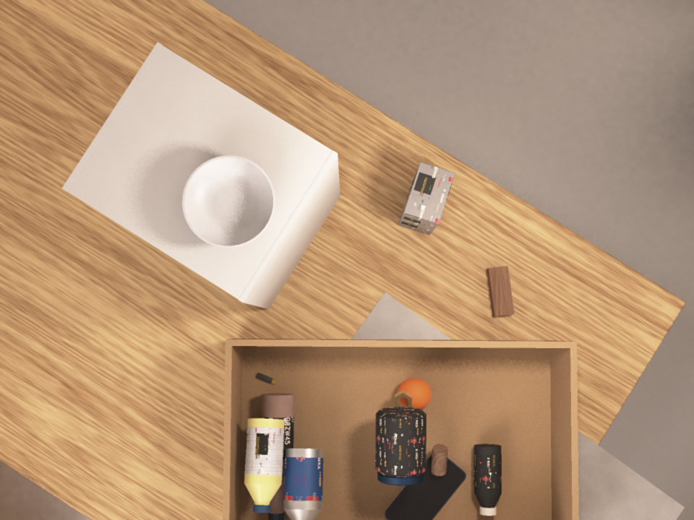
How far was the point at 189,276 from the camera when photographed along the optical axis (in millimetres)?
1825

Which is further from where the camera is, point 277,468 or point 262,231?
point 277,468

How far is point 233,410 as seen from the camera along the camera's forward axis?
167.8 centimetres

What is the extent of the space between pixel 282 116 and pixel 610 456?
891mm

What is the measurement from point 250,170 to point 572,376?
67.1 centimetres

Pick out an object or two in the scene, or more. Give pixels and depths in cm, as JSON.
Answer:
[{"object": "cylinder", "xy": [439, 459], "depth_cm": 174.5}, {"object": "bottle", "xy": [487, 477], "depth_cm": 174.2}]

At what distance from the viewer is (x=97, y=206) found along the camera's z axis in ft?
4.554

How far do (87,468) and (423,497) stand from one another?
62.8cm

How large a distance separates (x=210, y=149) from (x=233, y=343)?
393mm

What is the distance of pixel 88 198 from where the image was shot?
138.9cm

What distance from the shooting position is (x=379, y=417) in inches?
65.57

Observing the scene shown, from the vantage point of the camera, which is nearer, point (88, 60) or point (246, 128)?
point (246, 128)

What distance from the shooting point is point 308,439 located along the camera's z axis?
1797mm

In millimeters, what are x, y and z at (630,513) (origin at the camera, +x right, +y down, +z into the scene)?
(526, 471, 1789)

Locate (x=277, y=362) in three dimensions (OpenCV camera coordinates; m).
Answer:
(-0.130, 0.193, 1.808)

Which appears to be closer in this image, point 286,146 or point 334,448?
point 286,146

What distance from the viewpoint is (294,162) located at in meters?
1.392

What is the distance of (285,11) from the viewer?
267.6 cm
